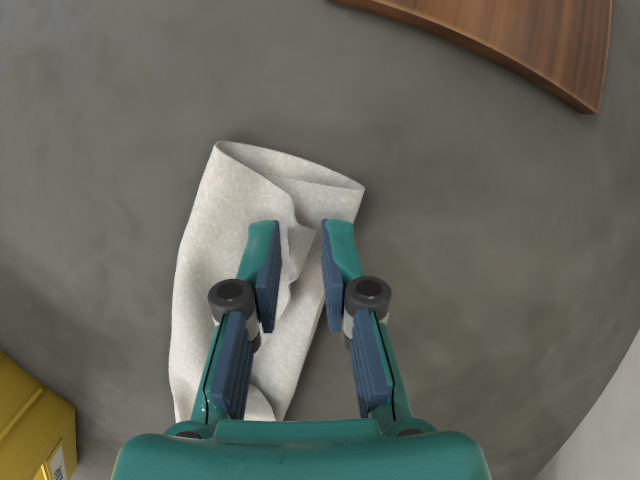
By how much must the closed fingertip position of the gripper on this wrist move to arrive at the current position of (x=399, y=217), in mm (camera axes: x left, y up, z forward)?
(-49, 21, 29)

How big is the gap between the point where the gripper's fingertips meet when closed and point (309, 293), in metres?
0.042

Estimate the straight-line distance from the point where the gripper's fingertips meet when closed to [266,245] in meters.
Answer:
0.019

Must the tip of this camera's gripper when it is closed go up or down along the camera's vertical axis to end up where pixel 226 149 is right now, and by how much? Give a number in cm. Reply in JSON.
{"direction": "up", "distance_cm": 5.3}

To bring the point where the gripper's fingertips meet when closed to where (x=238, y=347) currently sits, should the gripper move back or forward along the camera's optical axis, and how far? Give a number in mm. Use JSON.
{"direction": "back", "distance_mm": 50}

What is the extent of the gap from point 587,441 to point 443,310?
62.6 centimetres

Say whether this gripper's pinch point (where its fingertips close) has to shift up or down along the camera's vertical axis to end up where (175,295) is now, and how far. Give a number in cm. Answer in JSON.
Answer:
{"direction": "down", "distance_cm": 2.0}

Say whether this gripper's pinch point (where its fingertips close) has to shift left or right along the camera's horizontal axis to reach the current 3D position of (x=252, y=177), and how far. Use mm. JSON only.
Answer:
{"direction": "left", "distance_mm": 24}

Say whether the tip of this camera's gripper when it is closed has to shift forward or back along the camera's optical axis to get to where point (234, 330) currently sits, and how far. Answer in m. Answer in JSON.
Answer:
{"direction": "back", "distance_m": 0.047}

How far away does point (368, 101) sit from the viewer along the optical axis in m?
0.147

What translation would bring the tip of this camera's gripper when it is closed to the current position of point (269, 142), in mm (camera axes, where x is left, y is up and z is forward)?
(16, 56, 17)

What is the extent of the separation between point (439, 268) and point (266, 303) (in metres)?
0.107

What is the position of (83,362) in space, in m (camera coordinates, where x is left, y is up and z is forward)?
(0.185, -0.096, 0.199)

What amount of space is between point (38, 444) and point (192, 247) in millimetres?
233

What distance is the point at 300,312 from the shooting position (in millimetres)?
175

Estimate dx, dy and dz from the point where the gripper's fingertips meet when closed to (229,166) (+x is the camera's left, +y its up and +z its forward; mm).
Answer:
(33, 43, 8)

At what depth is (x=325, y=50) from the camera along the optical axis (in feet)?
0.457

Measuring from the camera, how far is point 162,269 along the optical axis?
0.174m

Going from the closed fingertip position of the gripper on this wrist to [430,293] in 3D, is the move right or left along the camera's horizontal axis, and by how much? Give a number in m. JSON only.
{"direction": "right", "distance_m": 0.071}

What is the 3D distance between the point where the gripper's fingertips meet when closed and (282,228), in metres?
0.032
